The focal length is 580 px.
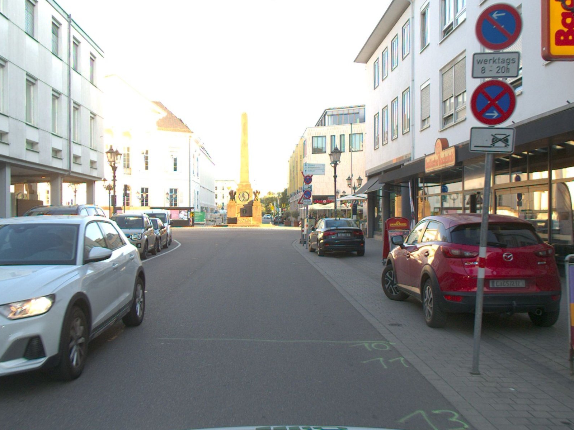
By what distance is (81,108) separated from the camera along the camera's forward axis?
32.9 metres

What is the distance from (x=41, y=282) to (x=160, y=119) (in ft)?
252

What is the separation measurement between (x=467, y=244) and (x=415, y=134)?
19.4m

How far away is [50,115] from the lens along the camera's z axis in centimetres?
2782

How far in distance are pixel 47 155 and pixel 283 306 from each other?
21.4 m

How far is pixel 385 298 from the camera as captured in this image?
35.8 feet

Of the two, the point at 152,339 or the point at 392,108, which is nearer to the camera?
the point at 152,339

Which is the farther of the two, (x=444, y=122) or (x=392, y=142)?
(x=392, y=142)

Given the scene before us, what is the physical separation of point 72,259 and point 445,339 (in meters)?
4.60

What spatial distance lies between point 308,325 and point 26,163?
69.2 ft

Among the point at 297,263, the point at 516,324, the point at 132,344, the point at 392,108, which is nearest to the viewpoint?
the point at 132,344

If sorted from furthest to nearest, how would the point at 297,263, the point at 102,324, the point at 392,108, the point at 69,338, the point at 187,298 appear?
the point at 392,108
the point at 297,263
the point at 187,298
the point at 102,324
the point at 69,338

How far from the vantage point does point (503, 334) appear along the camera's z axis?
25.6 ft

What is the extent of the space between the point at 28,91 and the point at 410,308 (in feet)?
75.0

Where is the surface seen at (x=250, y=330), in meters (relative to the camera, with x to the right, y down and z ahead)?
(-0.49, 1.46, 7.65)

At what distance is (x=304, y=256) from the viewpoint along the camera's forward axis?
2203 cm

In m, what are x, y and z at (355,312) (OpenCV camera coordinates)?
(1.09, 1.47, 9.22)

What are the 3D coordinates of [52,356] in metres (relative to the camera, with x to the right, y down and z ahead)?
(-2.03, 1.18, 4.98)

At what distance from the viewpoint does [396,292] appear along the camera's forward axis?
10670mm

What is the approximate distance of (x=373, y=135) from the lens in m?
35.9

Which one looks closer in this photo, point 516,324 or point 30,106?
point 516,324

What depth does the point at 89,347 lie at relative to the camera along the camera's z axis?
5.48 m

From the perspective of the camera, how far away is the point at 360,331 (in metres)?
7.74
